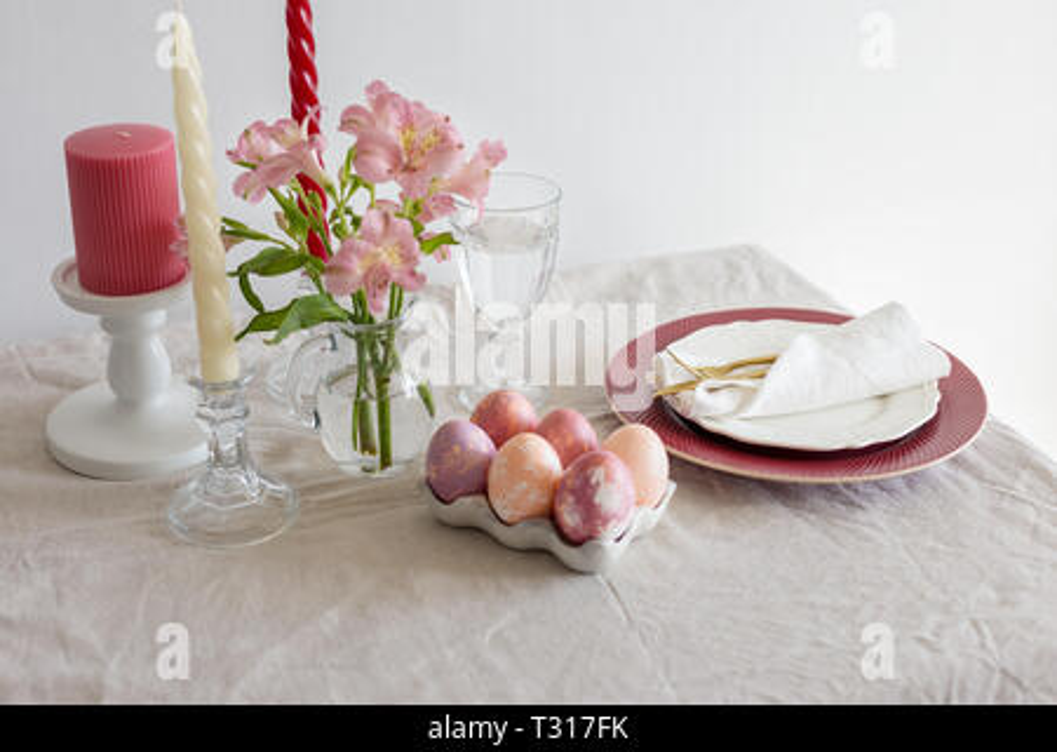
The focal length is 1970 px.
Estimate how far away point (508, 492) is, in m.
1.342
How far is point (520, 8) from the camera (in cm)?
187.9
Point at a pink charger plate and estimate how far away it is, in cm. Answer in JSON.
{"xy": [766, 459], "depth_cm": 143.4}
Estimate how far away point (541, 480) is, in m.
1.340
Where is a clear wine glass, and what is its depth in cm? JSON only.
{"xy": [506, 271], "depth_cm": 146.0}
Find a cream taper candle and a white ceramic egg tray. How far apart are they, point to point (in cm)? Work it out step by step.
Cream taper candle: pixel (200, 212), depth ~ 130.6 cm
White ceramic egg tray: pixel (548, 532), depth ~ 134.0 cm
Difference in the image plane ~ 31.5 cm
Depth difference = 134.0 - 130.6 = 3.4 cm
Total distance = sqrt(difference in the image plane**2 + depth difference**2) = sqrt(31.5**2 + 3.4**2) = 31.7 cm
